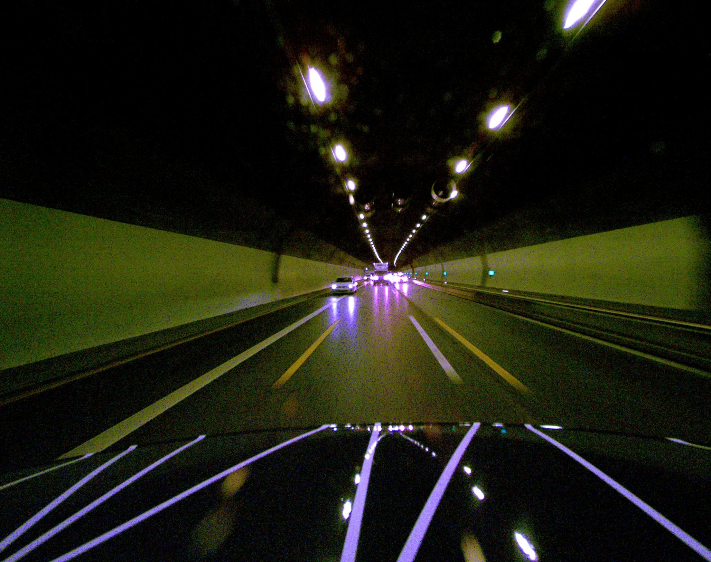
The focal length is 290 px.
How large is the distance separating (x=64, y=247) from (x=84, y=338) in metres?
2.02

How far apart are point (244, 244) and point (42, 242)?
26.4ft

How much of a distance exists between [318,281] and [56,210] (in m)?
24.7

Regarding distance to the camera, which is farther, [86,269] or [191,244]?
[191,244]

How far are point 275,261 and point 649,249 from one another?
18.1 m

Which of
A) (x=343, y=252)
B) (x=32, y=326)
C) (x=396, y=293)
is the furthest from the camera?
(x=343, y=252)

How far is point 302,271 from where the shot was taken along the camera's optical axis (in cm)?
2529

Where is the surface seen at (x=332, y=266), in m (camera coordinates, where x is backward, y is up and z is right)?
(-38.71, 1.94, -2.78)

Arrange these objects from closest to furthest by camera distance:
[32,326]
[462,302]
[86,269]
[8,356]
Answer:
[8,356] < [32,326] < [86,269] < [462,302]

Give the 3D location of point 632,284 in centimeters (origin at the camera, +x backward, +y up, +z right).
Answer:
(-1075, -13, 1103)

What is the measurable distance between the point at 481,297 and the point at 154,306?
502 inches

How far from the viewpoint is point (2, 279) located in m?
5.79

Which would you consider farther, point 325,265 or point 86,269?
point 325,265

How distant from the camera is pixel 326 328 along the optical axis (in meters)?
9.44

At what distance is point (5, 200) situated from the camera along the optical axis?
18.3 ft

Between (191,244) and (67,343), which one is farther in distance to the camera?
(191,244)

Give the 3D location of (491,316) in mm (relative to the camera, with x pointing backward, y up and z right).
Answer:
(-8994, -1136, 4381)

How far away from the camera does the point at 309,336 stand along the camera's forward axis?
8261mm

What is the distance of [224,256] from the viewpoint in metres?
12.9

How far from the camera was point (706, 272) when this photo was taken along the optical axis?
8.18m

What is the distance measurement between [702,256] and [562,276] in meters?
7.11

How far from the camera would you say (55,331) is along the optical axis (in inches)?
258

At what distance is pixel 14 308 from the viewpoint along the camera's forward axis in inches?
235
